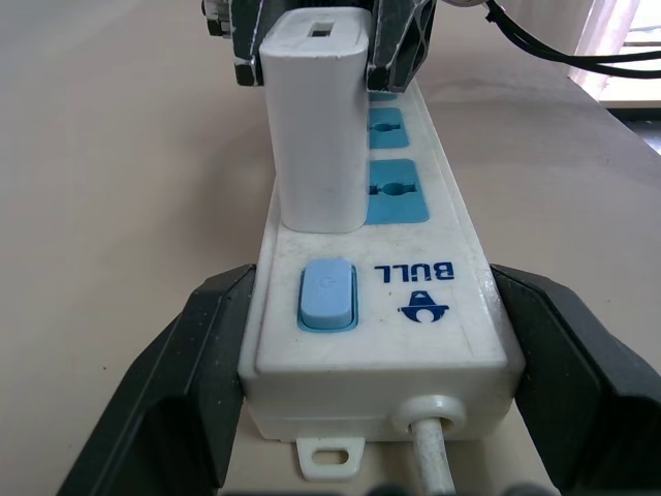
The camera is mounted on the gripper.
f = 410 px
measured depth of the power strip	3 in.
distance from camera to the blue switch	3 in.
the white charger z-depth	3 in.
